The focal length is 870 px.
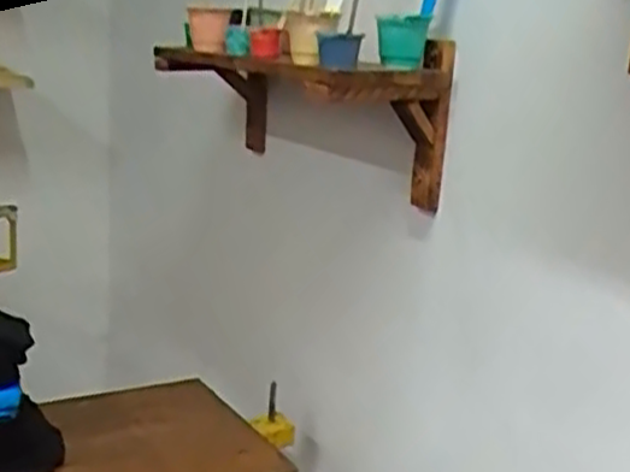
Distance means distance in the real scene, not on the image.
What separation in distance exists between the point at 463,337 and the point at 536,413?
0.34 metres

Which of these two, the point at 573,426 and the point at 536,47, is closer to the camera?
the point at 573,426

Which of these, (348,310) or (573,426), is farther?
(348,310)

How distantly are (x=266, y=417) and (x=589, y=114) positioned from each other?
0.83m

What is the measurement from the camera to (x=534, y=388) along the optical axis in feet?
3.77

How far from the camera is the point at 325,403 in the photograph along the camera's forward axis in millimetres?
1760

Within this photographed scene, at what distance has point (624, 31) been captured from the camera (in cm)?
99.0

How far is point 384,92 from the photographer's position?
1.27 metres

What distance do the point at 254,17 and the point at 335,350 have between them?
0.66 meters

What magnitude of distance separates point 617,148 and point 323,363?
827mm

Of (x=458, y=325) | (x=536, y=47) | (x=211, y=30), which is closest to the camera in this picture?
(x=536, y=47)

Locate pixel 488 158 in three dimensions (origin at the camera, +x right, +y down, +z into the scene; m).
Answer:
(0.264, -0.118, 1.318)

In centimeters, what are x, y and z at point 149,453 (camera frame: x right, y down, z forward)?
(-27.4, 36.1, 146.1)

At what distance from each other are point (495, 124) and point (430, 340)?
423 millimetres

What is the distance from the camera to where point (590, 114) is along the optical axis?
112.2 centimetres

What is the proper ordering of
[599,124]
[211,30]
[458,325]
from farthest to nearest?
[211,30], [458,325], [599,124]

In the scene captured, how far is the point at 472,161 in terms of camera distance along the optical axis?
1329 millimetres

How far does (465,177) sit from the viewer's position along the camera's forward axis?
4.401ft

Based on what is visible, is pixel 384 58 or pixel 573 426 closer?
pixel 573 426

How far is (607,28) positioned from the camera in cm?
102.7

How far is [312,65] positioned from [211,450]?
2.172 feet

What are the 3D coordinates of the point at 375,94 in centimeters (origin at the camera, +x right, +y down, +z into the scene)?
(8.7, -20.4, 125.5)

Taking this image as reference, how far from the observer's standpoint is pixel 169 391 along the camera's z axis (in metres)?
1.64
